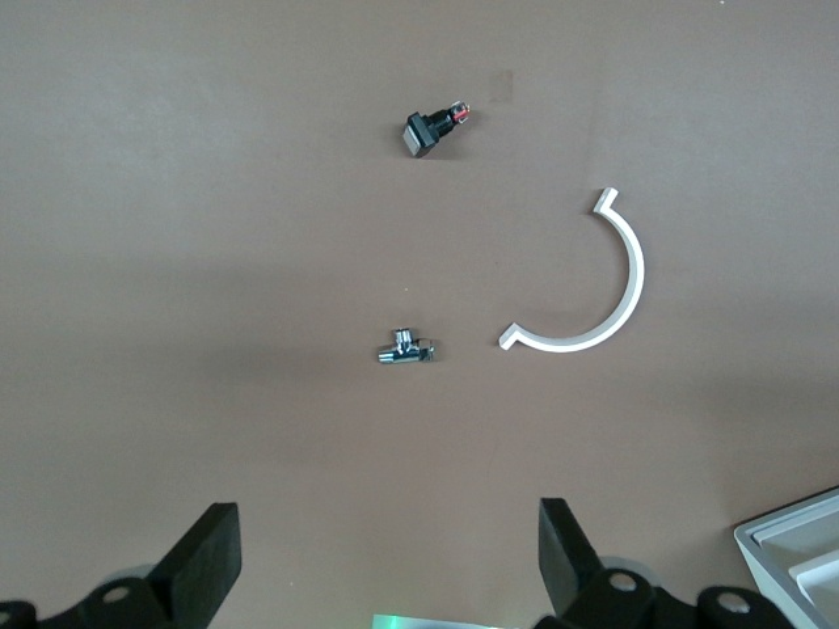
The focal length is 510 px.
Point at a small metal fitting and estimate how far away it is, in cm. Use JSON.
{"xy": [409, 350], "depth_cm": 54.6}
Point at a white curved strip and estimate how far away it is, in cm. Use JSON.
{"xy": [610, 326], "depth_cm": 53.0}
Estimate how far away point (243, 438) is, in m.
0.599
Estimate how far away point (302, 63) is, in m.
0.498
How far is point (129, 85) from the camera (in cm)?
51.1
